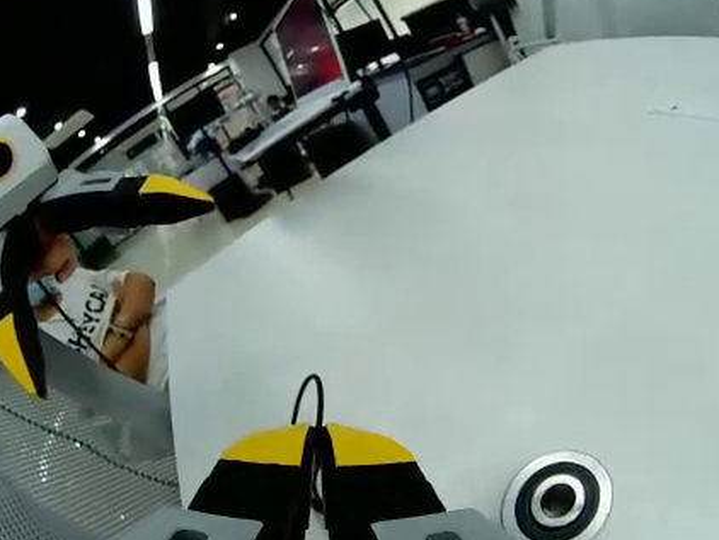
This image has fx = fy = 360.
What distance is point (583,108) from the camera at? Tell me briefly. The camera sees point (583,108) at a depth of 14.8 inches.
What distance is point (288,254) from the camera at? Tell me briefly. The camera sees point (288,254) at a depth of 16.1 inches.
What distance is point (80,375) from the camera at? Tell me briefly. The camera sees point (80,375) at a depth of 9.1 inches.
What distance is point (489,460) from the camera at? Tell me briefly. The camera sees point (489,460) at a depth of 5.3 inches.
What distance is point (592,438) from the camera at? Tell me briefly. The camera sees point (592,438) at a depth of 4.6 inches.
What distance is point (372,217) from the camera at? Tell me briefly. The camera sees point (372,217) at a depth of 15.3 inches.
